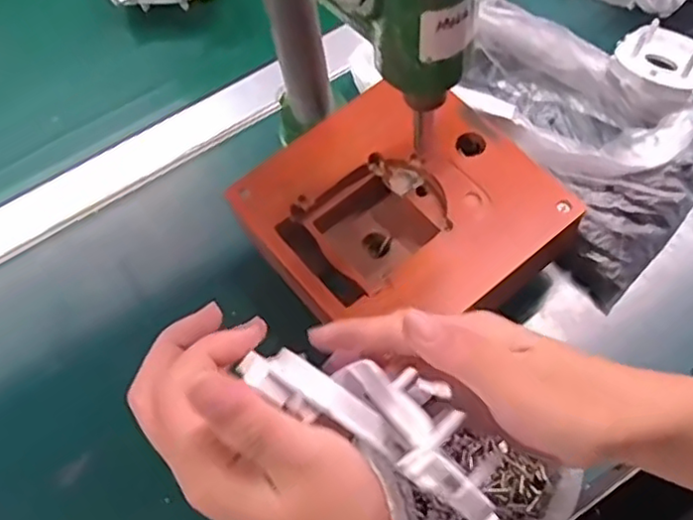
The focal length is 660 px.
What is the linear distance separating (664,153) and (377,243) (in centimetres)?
19.4

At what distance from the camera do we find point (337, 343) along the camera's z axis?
0.299 metres

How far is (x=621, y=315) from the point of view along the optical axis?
16.26 inches

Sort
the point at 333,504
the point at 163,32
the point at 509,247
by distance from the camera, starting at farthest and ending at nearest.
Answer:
the point at 163,32 > the point at 509,247 > the point at 333,504

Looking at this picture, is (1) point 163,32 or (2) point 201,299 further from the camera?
(1) point 163,32

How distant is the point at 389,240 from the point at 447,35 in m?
0.161

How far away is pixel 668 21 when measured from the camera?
49.7 centimetres

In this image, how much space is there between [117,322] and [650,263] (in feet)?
1.163

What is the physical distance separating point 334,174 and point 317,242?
1.70 inches

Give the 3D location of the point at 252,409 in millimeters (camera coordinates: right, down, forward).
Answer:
(-31, 50, 222)

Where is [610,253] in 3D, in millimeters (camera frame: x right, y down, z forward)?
(164, -4, 407)

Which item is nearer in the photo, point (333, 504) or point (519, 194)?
point (333, 504)

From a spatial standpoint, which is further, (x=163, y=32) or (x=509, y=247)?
(x=163, y=32)

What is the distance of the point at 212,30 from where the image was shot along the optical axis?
56.5 cm

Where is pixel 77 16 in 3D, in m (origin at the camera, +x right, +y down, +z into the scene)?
(-0.302, -0.273, 0.780)

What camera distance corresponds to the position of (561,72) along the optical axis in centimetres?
48.2

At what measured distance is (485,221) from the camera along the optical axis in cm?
37.6

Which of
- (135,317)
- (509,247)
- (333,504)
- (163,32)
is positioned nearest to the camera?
(333,504)

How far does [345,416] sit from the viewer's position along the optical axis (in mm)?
250

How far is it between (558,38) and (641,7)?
8.7 cm

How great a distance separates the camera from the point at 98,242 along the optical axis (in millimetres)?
475

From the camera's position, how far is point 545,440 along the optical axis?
25.1 cm

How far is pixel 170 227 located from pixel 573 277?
0.280 metres
